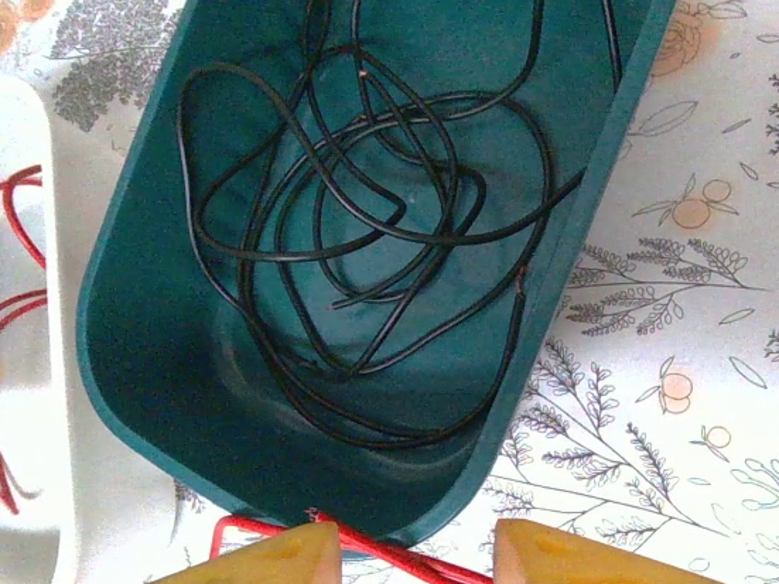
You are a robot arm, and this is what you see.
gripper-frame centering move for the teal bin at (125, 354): left by 10.9 cm, down by 2.2 cm
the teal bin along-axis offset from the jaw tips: 11.8 cm
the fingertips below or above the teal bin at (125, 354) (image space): below
